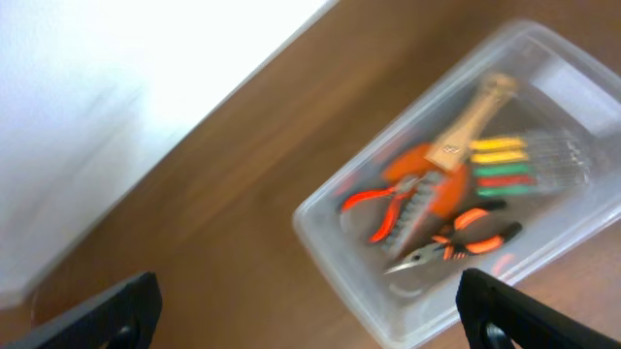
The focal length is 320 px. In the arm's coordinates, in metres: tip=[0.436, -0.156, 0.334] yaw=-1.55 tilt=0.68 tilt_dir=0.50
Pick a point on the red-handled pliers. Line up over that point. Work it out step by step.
Red-handled pliers: pixel (400, 190)
Where the gripper would land: (400, 233)
Offset right in the image: about 0.000 m
Offset up in the image: about 0.057 m
Image right, in the arm's axes = (cos(yaw), sin(yaw)) = (cos(-1.55), sin(-1.55)) = (0.021, -1.000)
Image up, in the arm's axes = (-sin(yaw), cos(yaw)) = (1.000, 0.021)
Move = offset right * image right + offset up * image up = 0.000 * (0.021, -1.000) + 0.057 * (1.000, 0.021) = (0.057, 0.001) m
New position = tip + move = (0.436, -0.156) + (0.057, 0.001) = (0.493, -0.155) m
Distance to move = sqrt(0.057^2 + 0.001^2) = 0.057 m
Lined up to begin with (within 0.02 m)? 0.057 >= 0.02, so no
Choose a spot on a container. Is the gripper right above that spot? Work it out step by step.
Container: pixel (400, 301)
Where the gripper would land: (400, 233)
Offset right in the image: about -0.003 m
Offset up in the image: about -0.087 m
Image right, in the arm's axes = (cos(yaw), sin(yaw)) = (cos(-1.55), sin(-1.55)) = (0.021, -1.000)
Image up, in the arm's axes = (-sin(yaw), cos(yaw)) = (1.000, 0.021)
Move = offset right * image right + offset up * image up = -0.003 * (0.021, -1.000) + (-0.087) * (1.000, 0.021) = (-0.087, 0.001) m
New position = tip + move = (0.436, -0.156) + (-0.087, 0.001) = (0.349, -0.155) m
Distance to move = sqrt((-0.087)^2 + 0.001^2) = 0.087 m
Lined up (within 0.02 m)? 0.087 >= 0.02, so no
